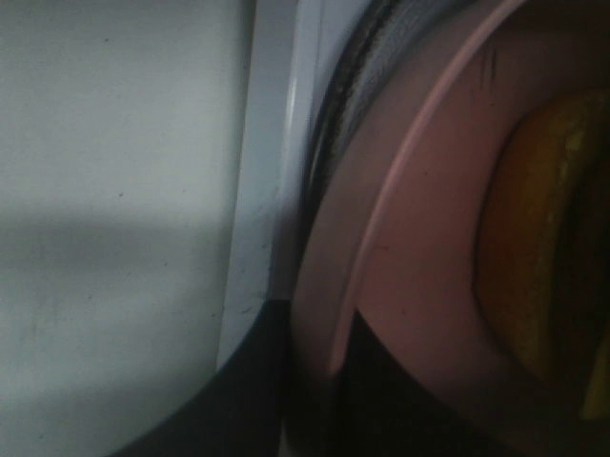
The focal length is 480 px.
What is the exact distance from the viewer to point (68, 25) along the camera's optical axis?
0.144 m

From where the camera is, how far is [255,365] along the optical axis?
0.277ft

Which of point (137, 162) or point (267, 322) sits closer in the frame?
point (267, 322)

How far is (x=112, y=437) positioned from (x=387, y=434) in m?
0.133

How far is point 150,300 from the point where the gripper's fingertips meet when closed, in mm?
69

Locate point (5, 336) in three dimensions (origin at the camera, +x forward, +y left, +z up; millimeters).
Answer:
(146, 91, -39)

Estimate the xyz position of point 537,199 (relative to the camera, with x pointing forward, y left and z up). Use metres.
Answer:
(0.132, -0.064, 0.003)

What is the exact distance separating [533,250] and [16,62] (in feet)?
0.513

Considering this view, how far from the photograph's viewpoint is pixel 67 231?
0.149m

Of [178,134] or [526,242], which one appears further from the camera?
[178,134]

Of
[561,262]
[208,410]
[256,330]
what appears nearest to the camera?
[208,410]

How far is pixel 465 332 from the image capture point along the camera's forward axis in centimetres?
14.8

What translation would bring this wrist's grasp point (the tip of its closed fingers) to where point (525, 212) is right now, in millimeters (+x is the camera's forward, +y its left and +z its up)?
(13, -61, 30)

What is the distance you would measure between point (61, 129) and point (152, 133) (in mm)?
27

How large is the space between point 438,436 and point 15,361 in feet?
0.448

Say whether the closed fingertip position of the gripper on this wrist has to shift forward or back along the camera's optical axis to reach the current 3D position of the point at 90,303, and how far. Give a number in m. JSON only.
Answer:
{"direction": "forward", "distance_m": 0.034}

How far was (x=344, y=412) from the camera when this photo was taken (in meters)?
0.082

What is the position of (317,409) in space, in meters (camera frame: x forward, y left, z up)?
(0.087, -0.002, -0.037)

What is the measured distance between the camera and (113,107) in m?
0.151

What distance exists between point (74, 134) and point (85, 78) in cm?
1.7

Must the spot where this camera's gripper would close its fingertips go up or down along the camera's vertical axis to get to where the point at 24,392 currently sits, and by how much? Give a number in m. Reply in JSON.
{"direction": "down", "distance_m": 0.026}

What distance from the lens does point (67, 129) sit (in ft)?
0.479

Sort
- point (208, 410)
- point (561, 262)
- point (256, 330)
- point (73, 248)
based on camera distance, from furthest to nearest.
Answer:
point (73, 248)
point (561, 262)
point (256, 330)
point (208, 410)

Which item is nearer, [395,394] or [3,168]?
[395,394]

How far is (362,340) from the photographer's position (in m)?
0.094

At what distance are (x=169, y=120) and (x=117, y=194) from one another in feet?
0.098

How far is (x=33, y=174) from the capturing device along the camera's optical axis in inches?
5.65
